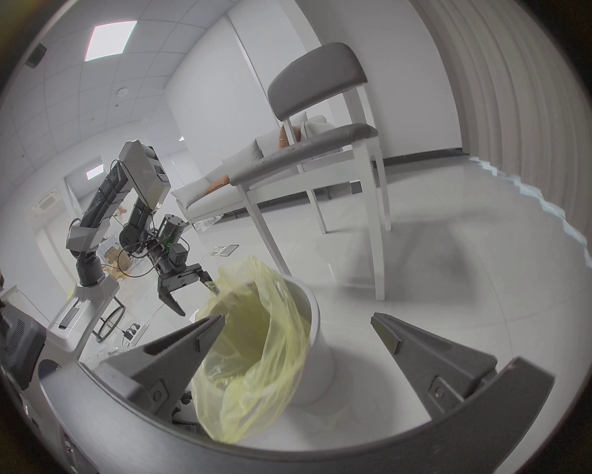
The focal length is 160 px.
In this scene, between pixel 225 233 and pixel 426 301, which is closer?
pixel 426 301

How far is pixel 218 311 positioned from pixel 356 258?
0.514 meters

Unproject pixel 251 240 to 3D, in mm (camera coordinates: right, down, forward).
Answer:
(-327, 17, 1145)

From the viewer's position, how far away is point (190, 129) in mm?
2163

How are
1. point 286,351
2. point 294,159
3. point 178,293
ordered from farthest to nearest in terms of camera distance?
point 178,293 > point 294,159 > point 286,351

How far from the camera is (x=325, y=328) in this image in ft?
1.353

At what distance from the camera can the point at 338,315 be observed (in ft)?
1.425

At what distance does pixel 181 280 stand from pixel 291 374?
0.295m

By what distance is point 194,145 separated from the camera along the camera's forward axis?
2.317 metres

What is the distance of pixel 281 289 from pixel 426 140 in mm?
2036

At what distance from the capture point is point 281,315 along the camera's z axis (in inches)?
7.51

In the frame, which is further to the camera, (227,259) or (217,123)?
(217,123)

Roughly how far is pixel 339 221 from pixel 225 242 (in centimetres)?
97.3

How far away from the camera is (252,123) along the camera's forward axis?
179.0 centimetres

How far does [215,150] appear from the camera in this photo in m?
2.207

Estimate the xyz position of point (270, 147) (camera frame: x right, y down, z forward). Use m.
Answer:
(-0.301, -1.070, 1.699)

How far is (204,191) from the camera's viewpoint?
234.6 cm

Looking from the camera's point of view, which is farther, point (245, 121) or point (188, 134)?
point (188, 134)

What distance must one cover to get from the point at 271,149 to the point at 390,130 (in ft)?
4.400

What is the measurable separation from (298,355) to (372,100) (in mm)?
2043

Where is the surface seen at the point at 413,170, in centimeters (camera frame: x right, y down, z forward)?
(108.5, -62.9, 119.1)

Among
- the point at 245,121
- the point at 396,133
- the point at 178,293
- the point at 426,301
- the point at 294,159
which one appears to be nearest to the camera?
the point at 294,159

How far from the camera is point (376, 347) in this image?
1.027 ft
